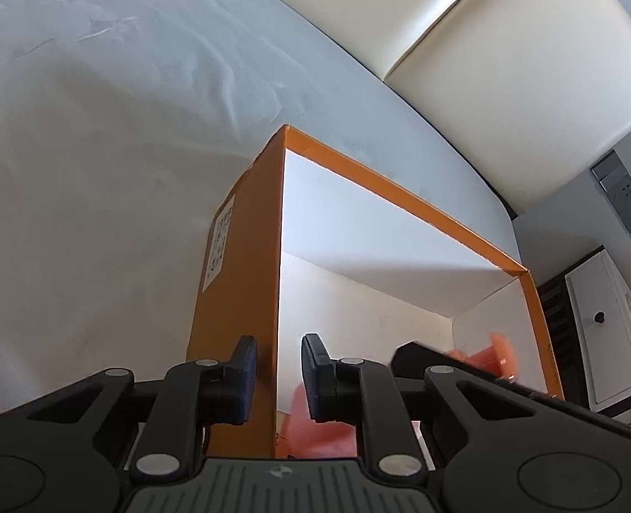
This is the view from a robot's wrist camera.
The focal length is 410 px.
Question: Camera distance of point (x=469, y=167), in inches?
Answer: 33.8 in

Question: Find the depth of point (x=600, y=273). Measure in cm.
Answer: 90.5 cm

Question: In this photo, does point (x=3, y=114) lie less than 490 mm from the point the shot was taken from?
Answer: yes

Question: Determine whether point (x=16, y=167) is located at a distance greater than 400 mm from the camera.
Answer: no

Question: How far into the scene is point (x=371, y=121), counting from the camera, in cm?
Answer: 65.5 cm

